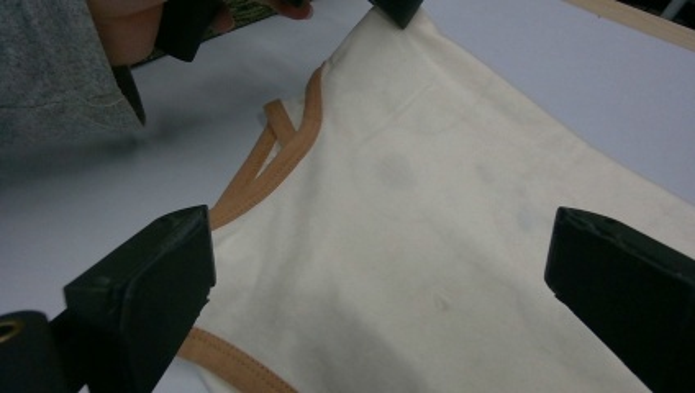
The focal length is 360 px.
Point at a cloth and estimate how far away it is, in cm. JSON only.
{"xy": [384, 208], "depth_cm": 19.0}
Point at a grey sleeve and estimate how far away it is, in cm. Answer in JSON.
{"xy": [64, 102], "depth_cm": 15.7}
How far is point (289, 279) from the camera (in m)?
0.164
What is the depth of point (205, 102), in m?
0.238
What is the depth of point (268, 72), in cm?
25.9
